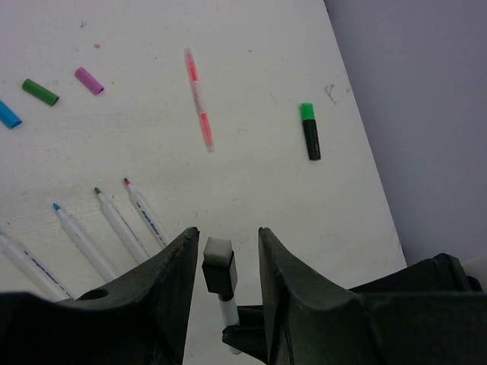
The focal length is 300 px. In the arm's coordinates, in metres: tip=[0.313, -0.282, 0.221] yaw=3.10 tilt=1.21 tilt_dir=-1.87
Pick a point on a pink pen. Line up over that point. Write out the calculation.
Pink pen: at (200, 99)
Spot straight below the gripper: (126, 255)
Offset right in the image ≈ 0.073 m
Offset up in the image ≈ 0.214 m
Image right, in the arm's axes = (cos(yaw), sin(yaw)) = (cos(3.10), sin(3.10)) = (-0.999, 0.042)
Image up, in the arm's axes = (-sin(yaw), cos(yaw)) = (-0.042, -0.999)
Move = offset right × image right + offset up × image up = 0.073 × (-0.999, 0.042) + 0.214 × (-0.042, -0.999) = (-0.082, -0.211) m
New position = tip + move = (0.313, -0.282) + (-0.082, -0.211) = (0.231, -0.493) m
Distance to move = √((-0.082)² + (-0.211)²) = 0.226 m
Already lined up (within 0.02 m)? 0.226 ≥ 0.02, so no
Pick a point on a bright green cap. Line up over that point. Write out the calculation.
Bright green cap: at (307, 111)
Spot straight below the gripper: (126, 255)
Offset right in the image ≈ 0.280 m
Offset up in the image ≈ 0.263 m
Image right, in the arm's axes = (cos(yaw), sin(yaw)) = (cos(3.10), sin(3.10)) = (-0.999, 0.042)
Image up, in the arm's axes = (-sin(yaw), cos(yaw)) = (-0.042, -0.999)
Move = offset right × image right + offset up × image up = 0.280 × (-0.999, 0.042) + 0.263 × (-0.042, -0.999) = (-0.291, -0.251) m
New position = tip + move = (0.313, -0.282) + (-0.291, -0.251) = (0.022, -0.533) m
Distance to move = √((-0.291)² + (-0.251)²) = 0.384 m
Already lined up (within 0.02 m)? 0.384 ≥ 0.02, so no
